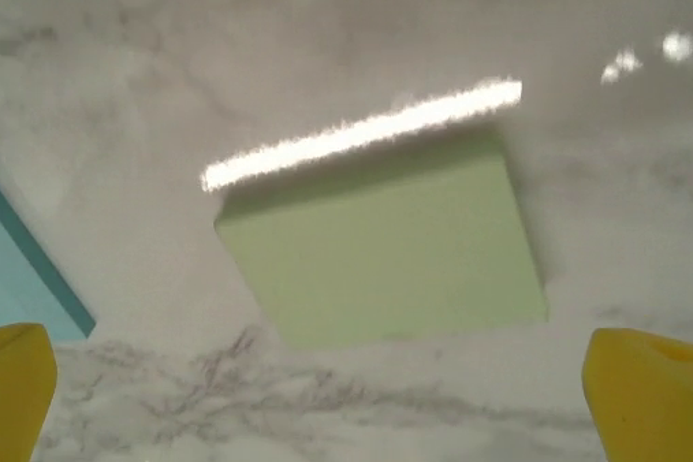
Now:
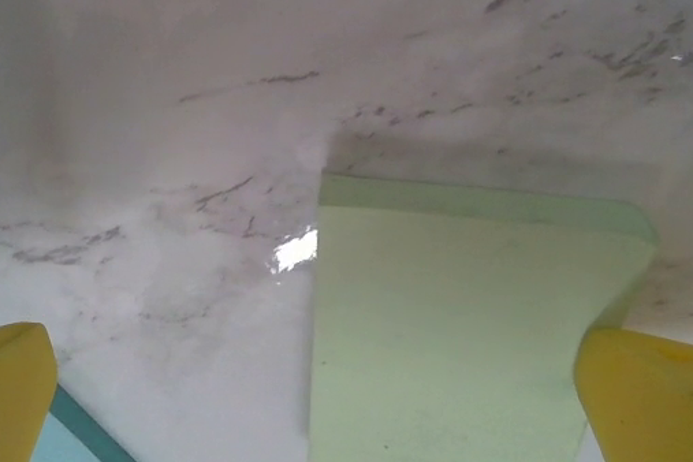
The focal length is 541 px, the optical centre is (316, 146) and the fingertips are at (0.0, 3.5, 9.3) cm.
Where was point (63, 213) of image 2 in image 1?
[8, 8]
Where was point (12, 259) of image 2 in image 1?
out of view
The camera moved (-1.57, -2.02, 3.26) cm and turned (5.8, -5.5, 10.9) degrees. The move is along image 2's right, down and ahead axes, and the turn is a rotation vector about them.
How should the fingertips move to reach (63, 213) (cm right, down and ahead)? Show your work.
Same point in image 1: (8, 8)
Lens distortion: small
With the camera's turn undone = (8, 8) rotated by (-5.8, 5.5, -10.9) degrees = (63, 122)
Parallax in y = 122 − 213 = -91 px
Pixels from centre = 122 − 146 = -24 px
Depth = (focal length × move down − pixels from centre × move ahead) / parallax = (541 × (-2.02) − (-24) × 3.26) / (-91) = (-1092.82 − (-78.24)) / (-91) = -1014.58 / (-91) = 11.1 cm
Right of the camera = (x − centre x) × depth / focal length = (63 − 316) × 11.1 / 541 = -5.2 cm
Down from the camera = (y − centre y) × depth / focal length = (213 − 146) × 11.1 / 541 = 1.4 cm
From the fingertips = (right, down, depth) − fingertips = (-5.2, 1.4, 11.1) − (0.0, 3.5, 9.3) = (-5.2, -2.1, 1.8) cm
Would closing now pinch that exact spot? no
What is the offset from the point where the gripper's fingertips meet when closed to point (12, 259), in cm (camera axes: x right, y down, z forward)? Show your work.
Same point in image 1: out of view, so can't triangulate
Depth by eye ≈ 11.8 cm
Right of the camera = (x − centre x) × depth / focal length = (12 − 316) × 11.8 / 541 = -6.6 cm
Down from the camera = (y − centre y) × depth / focal length = (259 − 146) × 11.8 / 541 = 2.5 cm
From the fingertips = (right, down, depth) − fingertips = (-6.6, 2.5, 11.8) − (0.0, 3.5, 9.3) = (-6.6, -1.0, 2.5) cm
Would closing now pinch that exact spot? no
